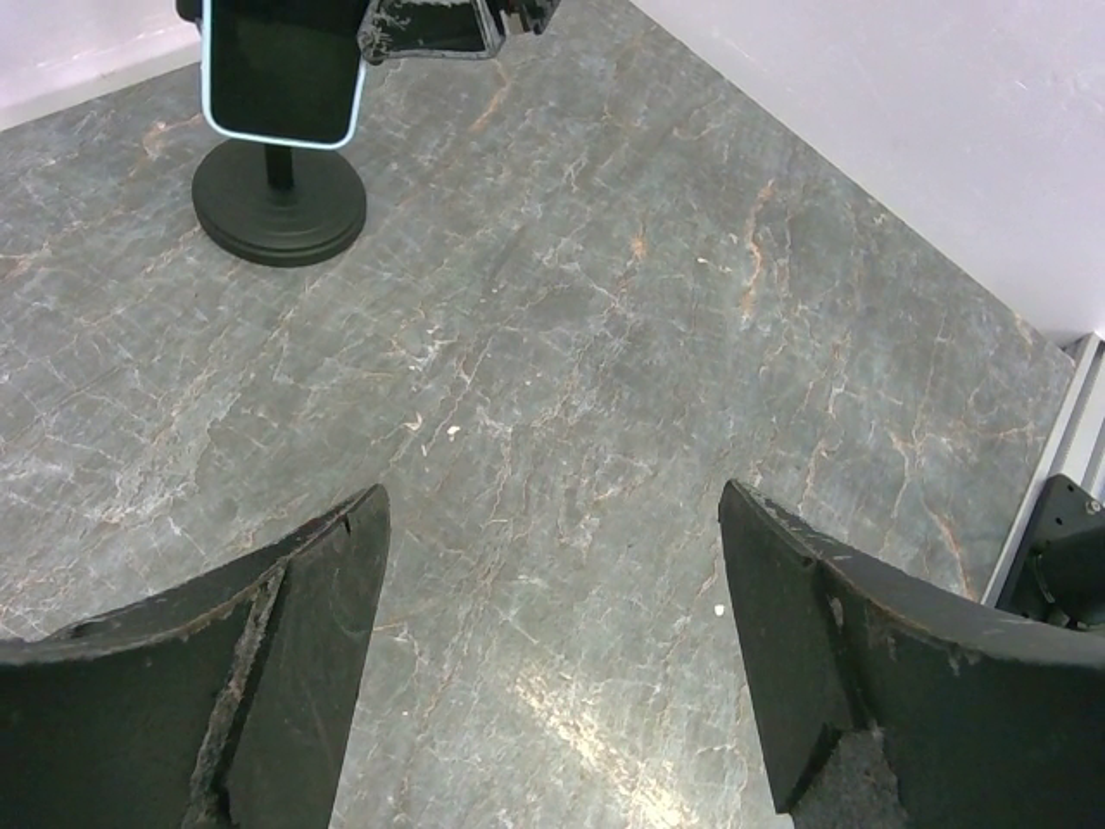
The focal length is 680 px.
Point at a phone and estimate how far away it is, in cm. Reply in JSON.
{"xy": [282, 69], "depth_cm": 33.6}
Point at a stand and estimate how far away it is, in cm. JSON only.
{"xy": [270, 215], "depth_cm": 44.8}
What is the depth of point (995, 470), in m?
0.552
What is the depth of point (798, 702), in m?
0.100
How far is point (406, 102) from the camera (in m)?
0.552
